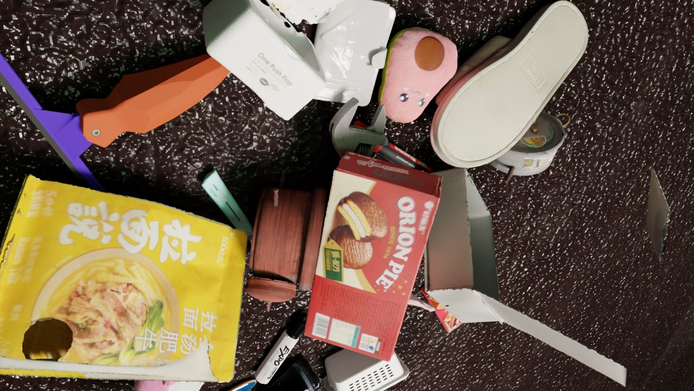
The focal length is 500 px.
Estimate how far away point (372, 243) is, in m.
0.55
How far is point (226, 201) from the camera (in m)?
0.58
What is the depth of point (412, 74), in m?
0.55
